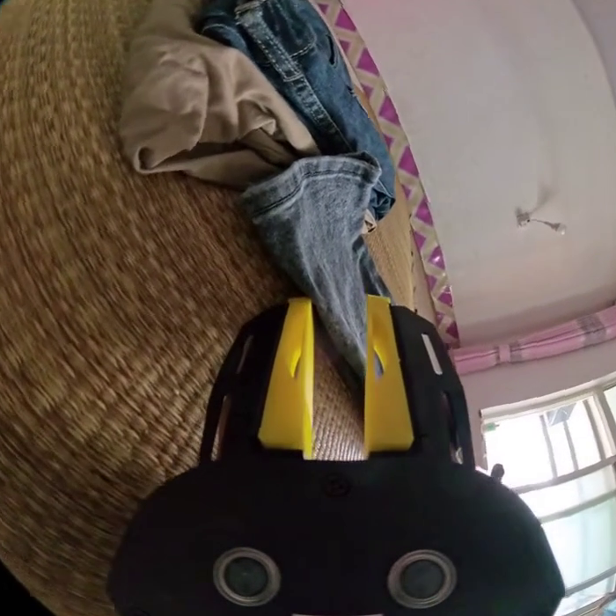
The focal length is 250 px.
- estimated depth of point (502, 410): 1.83 m.
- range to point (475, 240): 1.88 m.
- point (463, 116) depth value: 1.31 m.
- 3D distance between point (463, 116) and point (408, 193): 0.81 m.
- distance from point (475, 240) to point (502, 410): 1.70 m.
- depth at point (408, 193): 1.84 m.
